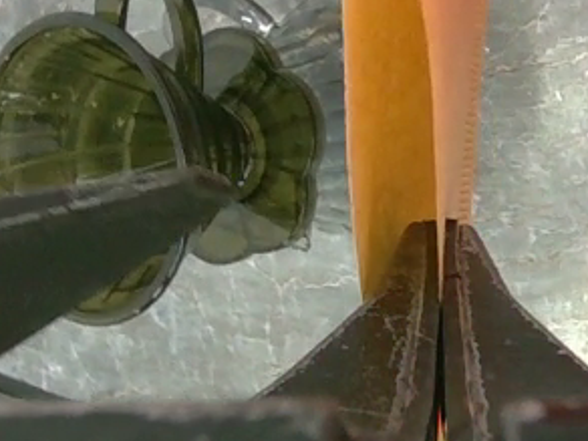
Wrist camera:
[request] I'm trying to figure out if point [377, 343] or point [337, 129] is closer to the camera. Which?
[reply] point [377, 343]
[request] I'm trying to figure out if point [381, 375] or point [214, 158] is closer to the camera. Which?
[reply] point [381, 375]
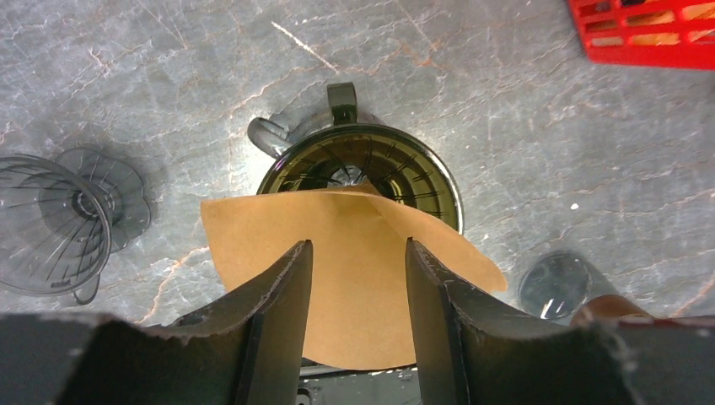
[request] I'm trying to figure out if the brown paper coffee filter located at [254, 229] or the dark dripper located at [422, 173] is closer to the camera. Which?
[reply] brown paper coffee filter
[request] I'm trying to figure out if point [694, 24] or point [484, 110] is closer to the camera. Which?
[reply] point [694, 24]
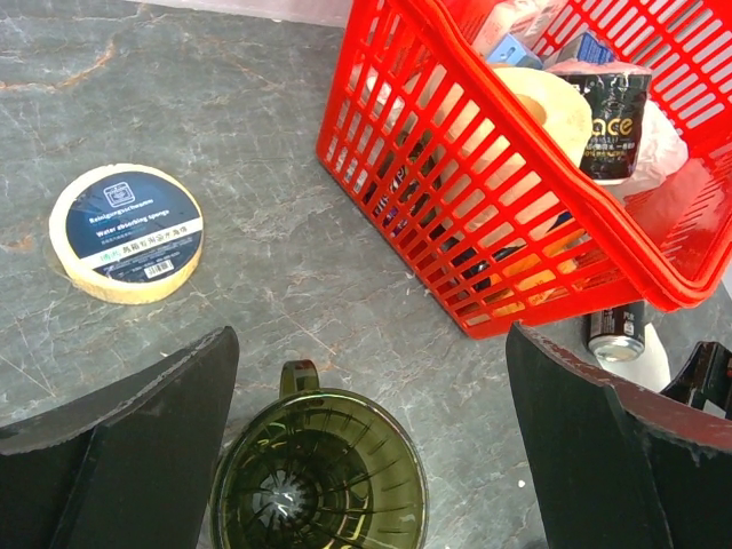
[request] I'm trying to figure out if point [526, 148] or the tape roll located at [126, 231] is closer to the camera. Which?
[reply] point [526, 148]
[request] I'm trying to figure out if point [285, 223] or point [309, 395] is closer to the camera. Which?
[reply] point [309, 395]
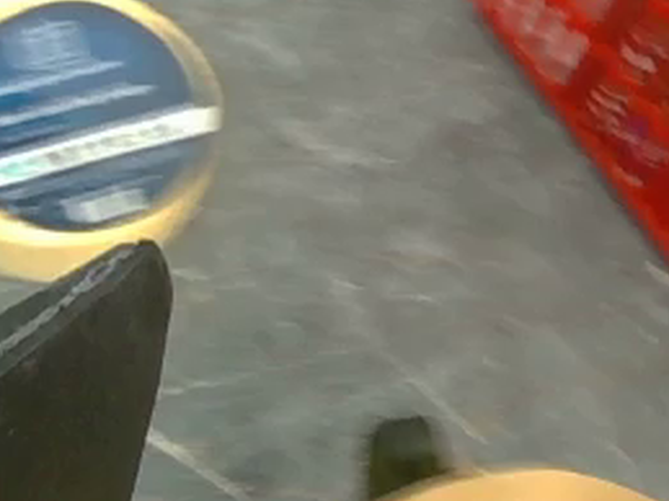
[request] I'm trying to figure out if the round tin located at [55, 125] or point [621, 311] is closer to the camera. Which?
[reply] round tin located at [55, 125]
